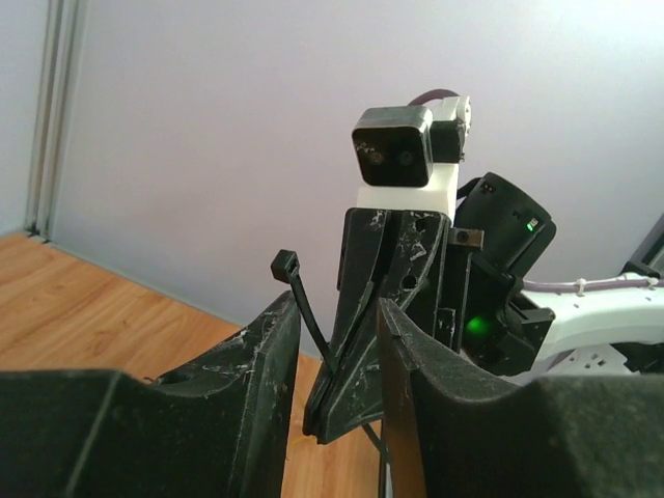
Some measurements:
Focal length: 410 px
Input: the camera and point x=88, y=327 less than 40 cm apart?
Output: Nope.
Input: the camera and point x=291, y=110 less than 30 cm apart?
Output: Nope.
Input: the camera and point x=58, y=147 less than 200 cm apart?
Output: Yep.
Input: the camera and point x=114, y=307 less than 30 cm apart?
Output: Nope.
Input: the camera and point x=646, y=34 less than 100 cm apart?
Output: Yep.
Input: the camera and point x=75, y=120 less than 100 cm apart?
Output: Yep.
